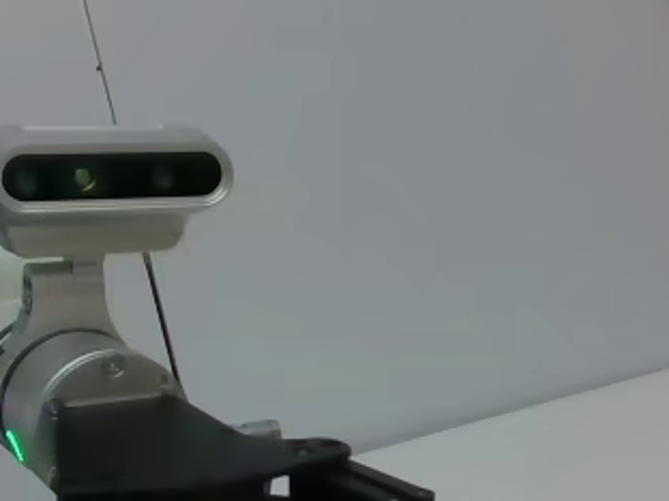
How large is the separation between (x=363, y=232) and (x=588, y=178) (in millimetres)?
167

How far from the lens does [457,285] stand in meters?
0.92

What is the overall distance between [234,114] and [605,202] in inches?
10.75

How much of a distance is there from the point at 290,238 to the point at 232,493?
0.51 meters

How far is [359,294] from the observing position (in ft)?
2.96

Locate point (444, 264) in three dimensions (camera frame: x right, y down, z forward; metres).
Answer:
(0.077, 0.010, 0.914)

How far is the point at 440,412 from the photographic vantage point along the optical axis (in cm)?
92.3

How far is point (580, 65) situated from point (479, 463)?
0.29 meters

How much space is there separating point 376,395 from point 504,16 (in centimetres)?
27.5

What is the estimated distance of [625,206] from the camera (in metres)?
0.94

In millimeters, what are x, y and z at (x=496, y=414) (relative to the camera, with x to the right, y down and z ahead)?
(116, 118, 934)

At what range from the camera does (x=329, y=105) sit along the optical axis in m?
0.89

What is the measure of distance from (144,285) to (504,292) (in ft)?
0.84

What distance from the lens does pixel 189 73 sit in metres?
0.86

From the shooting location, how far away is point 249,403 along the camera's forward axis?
0.89 m

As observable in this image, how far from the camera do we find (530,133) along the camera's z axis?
92.0 cm

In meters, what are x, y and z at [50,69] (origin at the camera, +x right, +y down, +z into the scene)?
(-0.183, -0.117, 0.840)

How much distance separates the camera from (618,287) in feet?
3.11
